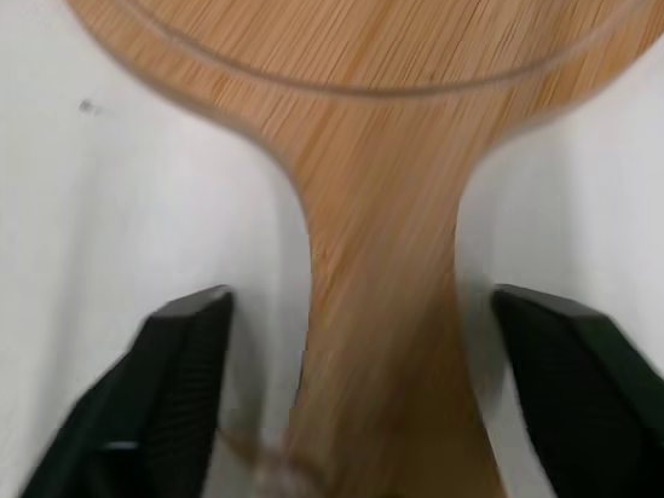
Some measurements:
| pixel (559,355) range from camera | 3.0 in |
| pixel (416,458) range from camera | 3.5 in |
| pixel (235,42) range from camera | 4.6 in |
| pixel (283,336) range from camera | 3.8 in |
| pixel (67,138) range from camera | 4.6 in |
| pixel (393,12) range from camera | 4.7 in |
